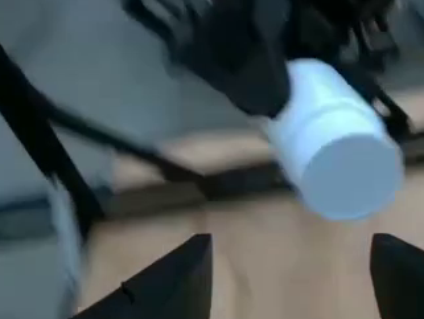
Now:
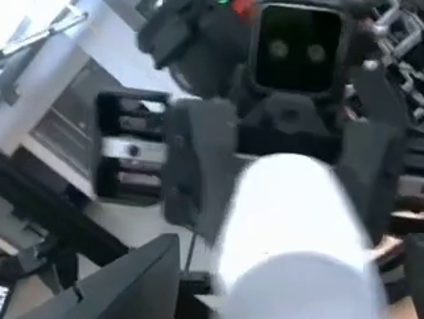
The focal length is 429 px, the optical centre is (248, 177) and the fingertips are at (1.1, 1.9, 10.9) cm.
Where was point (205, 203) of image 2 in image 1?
[245, 68]
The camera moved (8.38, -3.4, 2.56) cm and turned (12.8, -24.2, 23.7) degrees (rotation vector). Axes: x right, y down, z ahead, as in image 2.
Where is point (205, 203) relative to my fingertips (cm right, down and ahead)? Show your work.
Match in image 1: (245, 68)
Lens distortion: small
Without the rotation = (245, 68) rotated by (-12.8, 24.2, -23.7) degrees = (402, 133)
Shift in x = 402 - 205 = 197 px
Pixels from centre = 402 - 248 = 154 px
Depth = (focal length * move right - pixels from centre * move ahead) / shift = (429 * 8.38 - 154 * 2.56) / 197 = (3595.02 - 394.24) / 197 = 3200.78 / 197 = 16.2 cm
Right of the camera = (x - centre x) * depth / focal length = (205 - 248) * 16.2 / 429 = -1.6 cm
Down from the camera = (y - centre y) * depth / focal length = (203 - 177) * 16.2 / 429 = 1.0 cm
From the fingertips = (right, down, depth) - fingertips = (-1.6, 1.0, 16.2) - (1.1, 1.9, 10.9) = (-2.7, -0.9, 5.3) cm
Is that point where the fingertips would close? no
